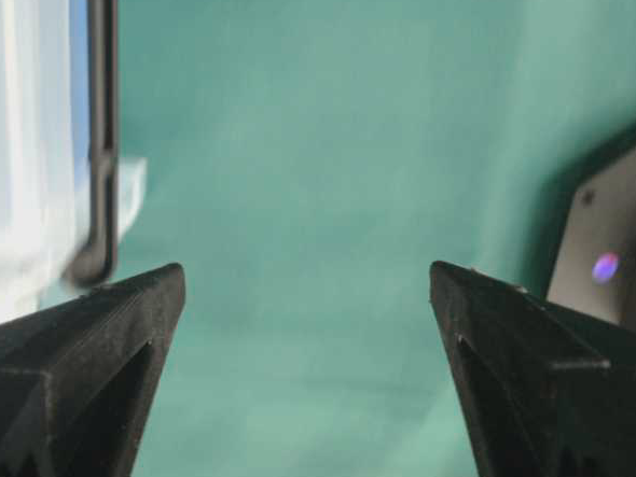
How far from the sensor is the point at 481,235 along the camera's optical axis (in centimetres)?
34.6

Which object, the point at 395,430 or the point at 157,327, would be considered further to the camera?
the point at 395,430

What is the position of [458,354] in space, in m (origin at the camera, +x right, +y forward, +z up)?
(0.028, 0.140, -0.023)

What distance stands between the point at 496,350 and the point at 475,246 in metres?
0.24

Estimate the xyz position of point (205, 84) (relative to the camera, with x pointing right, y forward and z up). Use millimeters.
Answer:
(-51, 317, 70)

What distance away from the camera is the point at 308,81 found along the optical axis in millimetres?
317

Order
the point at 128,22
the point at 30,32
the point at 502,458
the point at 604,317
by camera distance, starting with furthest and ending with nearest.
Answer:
the point at 604,317, the point at 128,22, the point at 30,32, the point at 502,458

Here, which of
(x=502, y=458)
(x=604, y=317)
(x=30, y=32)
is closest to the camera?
(x=502, y=458)

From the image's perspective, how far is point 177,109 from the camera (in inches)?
12.67

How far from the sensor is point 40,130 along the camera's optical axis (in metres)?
0.17

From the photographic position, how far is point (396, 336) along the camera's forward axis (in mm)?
370

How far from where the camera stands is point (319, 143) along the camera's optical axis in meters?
0.33

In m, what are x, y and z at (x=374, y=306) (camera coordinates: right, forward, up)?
(0.029, 0.363, -0.035)

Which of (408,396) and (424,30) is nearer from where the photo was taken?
(424,30)

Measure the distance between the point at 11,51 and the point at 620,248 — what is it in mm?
272

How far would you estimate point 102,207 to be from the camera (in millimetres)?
237

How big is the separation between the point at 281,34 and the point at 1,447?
256 mm

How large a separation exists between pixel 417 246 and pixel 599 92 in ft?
0.36

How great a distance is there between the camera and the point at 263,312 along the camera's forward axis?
36.5 cm

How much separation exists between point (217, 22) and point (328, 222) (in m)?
0.11

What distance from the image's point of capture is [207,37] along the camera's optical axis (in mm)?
309

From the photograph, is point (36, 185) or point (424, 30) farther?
point (424, 30)

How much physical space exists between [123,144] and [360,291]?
5.39 inches
